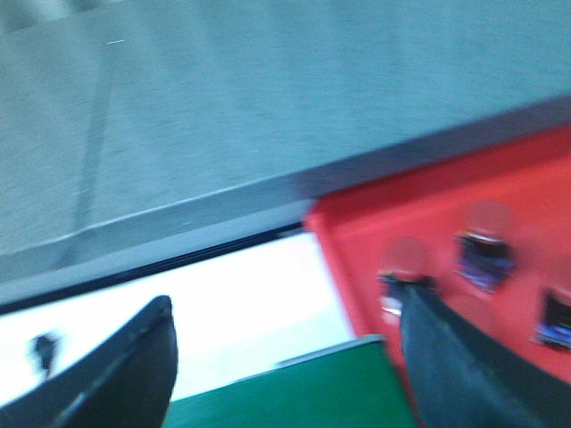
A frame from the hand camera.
Q1. What forward distance along the tool axis separates the fingertips from the red tray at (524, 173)?
A1. 35.1 cm

Q2. Is the gripper currently to the right of the red tray, so that it must move left?
A2. no

